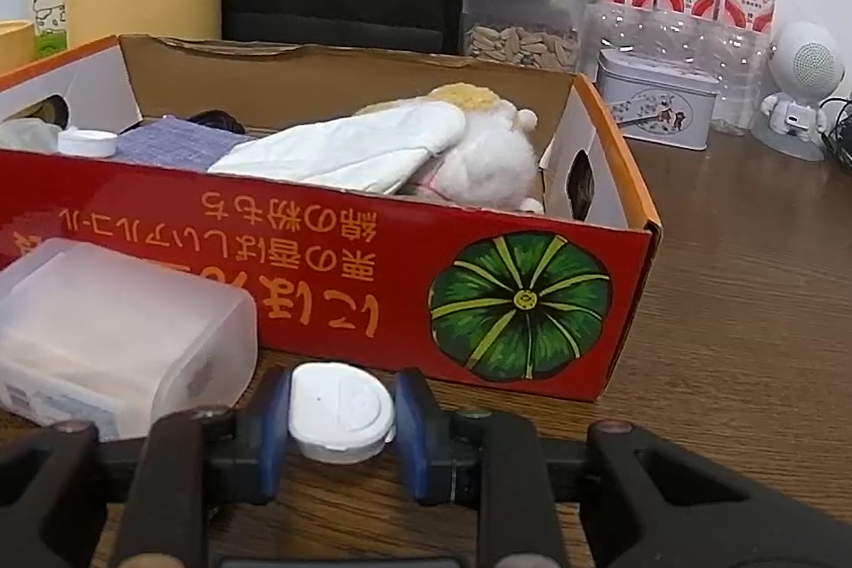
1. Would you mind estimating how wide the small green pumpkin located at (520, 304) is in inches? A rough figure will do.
2 inches.
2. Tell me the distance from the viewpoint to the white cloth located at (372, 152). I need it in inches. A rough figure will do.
10 inches.
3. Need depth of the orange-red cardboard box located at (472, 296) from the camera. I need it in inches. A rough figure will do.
8 inches.
